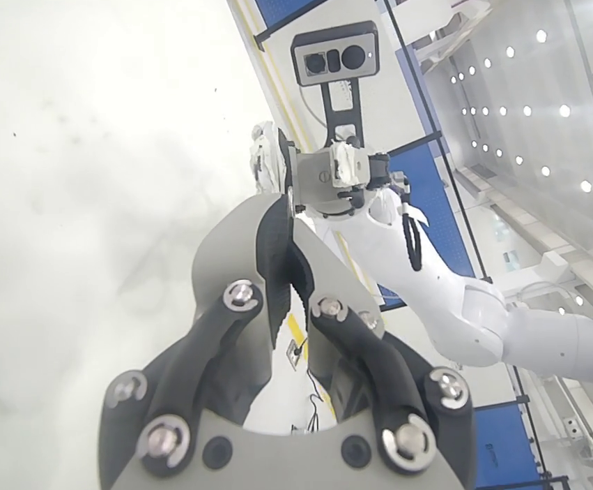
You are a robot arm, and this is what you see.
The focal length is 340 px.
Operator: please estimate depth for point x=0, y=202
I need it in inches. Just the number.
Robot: 7.2
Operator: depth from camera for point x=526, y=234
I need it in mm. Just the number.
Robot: 6091
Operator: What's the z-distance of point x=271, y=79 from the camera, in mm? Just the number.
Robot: 2995
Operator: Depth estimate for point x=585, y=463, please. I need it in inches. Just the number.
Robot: 186.1
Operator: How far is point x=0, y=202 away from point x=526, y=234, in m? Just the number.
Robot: 7.410
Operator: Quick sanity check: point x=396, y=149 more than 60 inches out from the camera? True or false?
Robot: true
